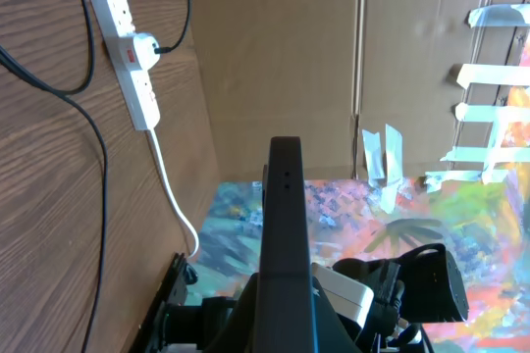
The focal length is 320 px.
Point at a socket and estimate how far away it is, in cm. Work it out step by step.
Pixel: (134, 58)
Edge pixels: (114, 67), (154, 53)
Size in pixels = sqrt((154 - 114)^2 + (67 - 53)^2) = 42 px
Actual size ≈ 6.4 cm
Depth = focal length * actual size / size in pixels = 320 * 6.4 / 42 = 48.8 cm
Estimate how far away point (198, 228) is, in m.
0.832
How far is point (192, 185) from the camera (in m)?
0.802
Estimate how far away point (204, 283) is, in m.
1.301
